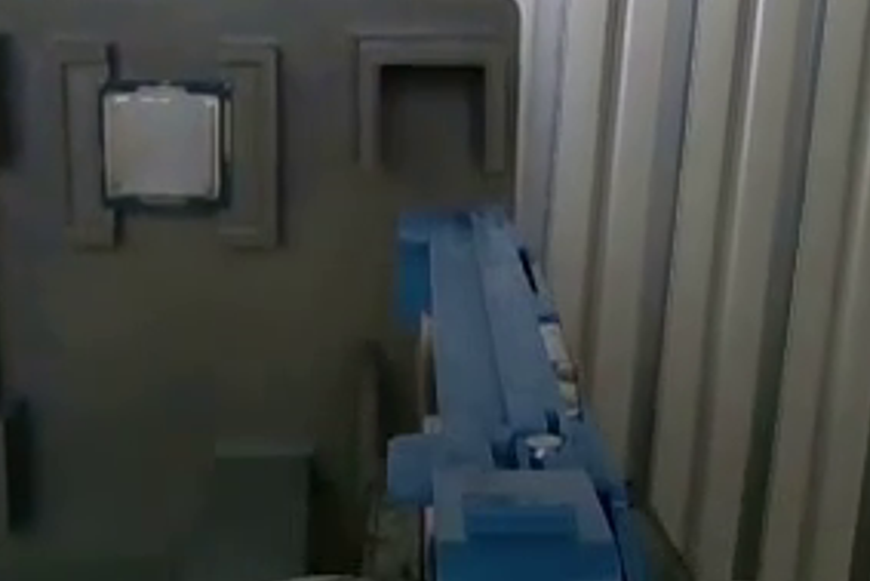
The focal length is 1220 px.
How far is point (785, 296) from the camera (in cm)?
38.4
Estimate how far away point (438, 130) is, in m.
0.355
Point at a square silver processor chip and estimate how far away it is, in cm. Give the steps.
Position in the image: (161, 130)
Opposite edges: (106, 146), (222, 146)
Size in the image = 222 - 106 = 116 px
Actual size ≈ 3.3 cm
Distance from the camera = focal length · actual size / size in the image = 1220 · 3.3 / 116 = 34.7 cm
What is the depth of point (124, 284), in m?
0.360
